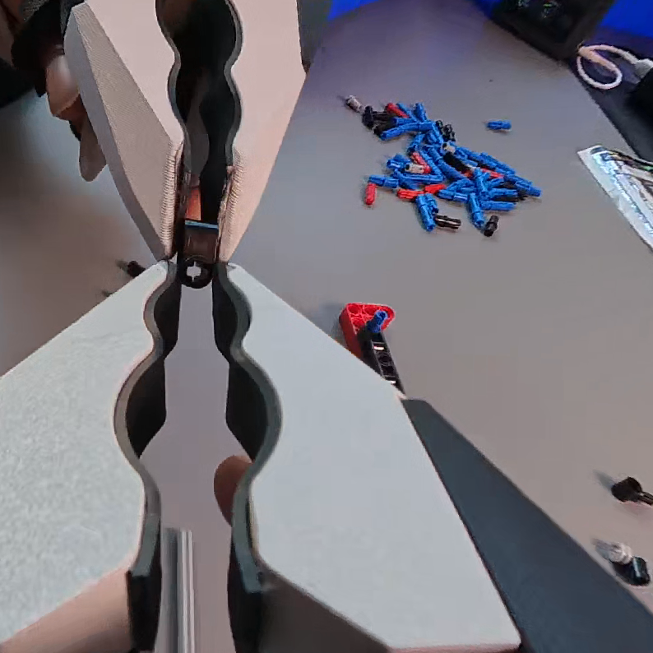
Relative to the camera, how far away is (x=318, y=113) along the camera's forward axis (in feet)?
1.307

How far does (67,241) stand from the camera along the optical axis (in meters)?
0.258

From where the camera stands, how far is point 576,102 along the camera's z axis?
1.817ft

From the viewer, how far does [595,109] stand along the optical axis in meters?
0.555

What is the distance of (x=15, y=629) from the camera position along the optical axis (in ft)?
0.195

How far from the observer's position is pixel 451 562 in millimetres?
75

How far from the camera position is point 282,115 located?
0.567ft

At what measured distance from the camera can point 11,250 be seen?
242 millimetres
